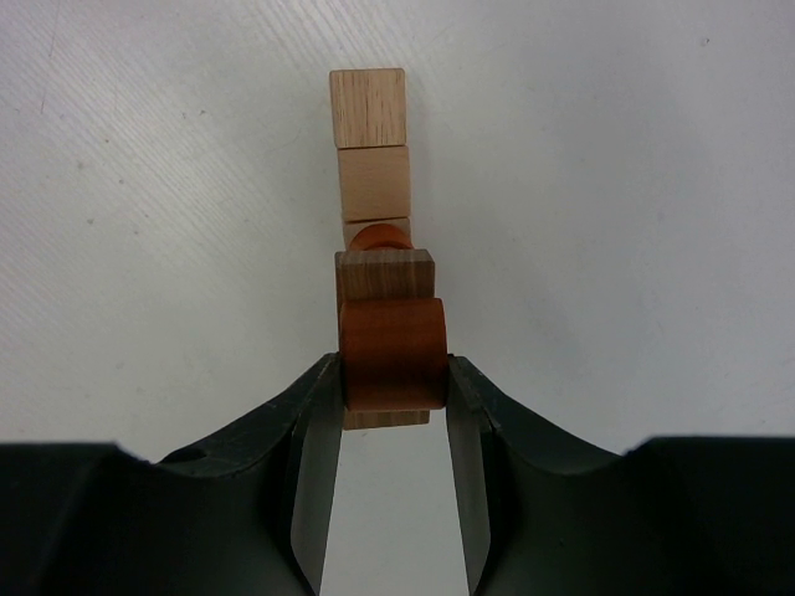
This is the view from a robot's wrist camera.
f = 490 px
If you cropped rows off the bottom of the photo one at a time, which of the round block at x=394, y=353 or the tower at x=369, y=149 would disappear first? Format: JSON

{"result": "the round block"}

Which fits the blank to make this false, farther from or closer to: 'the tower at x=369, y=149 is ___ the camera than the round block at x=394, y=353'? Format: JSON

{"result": "closer to"}

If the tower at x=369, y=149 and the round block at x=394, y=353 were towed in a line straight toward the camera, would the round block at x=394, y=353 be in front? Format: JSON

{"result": "yes"}

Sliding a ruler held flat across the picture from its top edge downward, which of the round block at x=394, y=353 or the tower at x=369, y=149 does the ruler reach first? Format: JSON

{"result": "the tower"}

